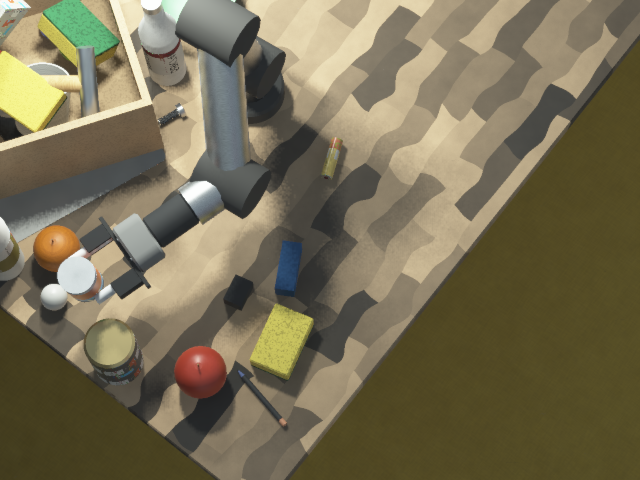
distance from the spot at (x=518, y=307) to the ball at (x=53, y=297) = 3.8 feet.
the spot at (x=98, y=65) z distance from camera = 8.3 feet.
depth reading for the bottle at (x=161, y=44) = 7.8 feet.
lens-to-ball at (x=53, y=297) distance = 7.8 feet.
